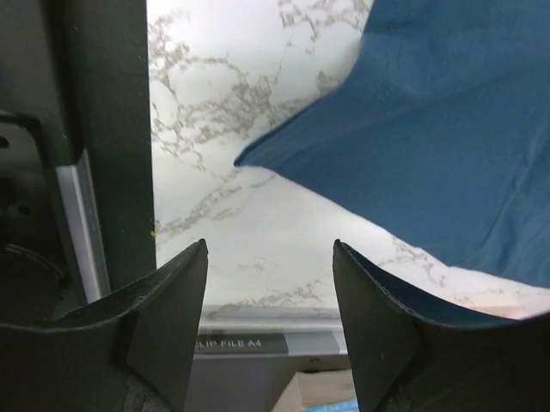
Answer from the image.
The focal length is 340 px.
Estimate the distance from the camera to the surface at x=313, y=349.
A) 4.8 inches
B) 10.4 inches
B
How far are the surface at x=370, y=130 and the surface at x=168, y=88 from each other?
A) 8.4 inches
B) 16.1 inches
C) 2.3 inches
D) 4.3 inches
D
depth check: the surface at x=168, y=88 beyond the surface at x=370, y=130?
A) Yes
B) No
B
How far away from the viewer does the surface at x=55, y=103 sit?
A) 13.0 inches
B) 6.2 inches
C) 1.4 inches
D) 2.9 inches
B
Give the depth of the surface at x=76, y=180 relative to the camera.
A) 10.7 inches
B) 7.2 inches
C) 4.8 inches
B
